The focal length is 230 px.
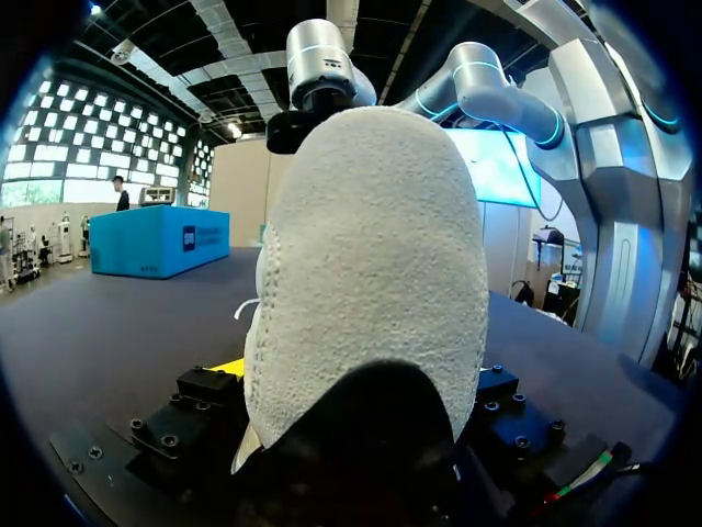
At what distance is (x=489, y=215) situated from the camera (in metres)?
2.17

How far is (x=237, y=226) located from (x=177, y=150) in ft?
16.26

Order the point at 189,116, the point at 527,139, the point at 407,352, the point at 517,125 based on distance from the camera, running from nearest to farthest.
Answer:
1. the point at 407,352
2. the point at 517,125
3. the point at 527,139
4. the point at 189,116

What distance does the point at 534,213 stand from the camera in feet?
7.33

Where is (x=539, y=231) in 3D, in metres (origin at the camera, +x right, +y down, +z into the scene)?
(2.390, -0.475, 2.171)

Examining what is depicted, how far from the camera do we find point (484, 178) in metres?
1.56

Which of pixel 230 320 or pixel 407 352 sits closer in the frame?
pixel 407 352

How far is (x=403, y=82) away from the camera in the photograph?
358.7 cm

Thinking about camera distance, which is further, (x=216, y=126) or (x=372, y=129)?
(x=216, y=126)

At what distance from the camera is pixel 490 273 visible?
2305mm

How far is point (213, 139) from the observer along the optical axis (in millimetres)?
5153

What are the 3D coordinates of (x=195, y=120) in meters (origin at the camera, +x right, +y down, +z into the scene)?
(-4.343, -4.202, 4.465)

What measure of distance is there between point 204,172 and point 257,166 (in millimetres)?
4439

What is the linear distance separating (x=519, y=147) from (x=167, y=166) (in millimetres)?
7191

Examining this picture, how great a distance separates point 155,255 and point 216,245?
25.8 centimetres

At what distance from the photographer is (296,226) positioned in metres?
0.06

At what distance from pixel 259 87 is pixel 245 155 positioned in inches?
124.74

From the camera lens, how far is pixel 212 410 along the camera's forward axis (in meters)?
0.06

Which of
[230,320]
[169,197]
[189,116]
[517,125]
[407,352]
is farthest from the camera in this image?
[189,116]

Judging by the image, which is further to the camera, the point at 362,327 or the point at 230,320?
the point at 230,320

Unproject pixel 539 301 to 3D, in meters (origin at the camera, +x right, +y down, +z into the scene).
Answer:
(2.217, 0.380, 2.022)

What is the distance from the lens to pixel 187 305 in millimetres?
240

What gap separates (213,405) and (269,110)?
6.39m
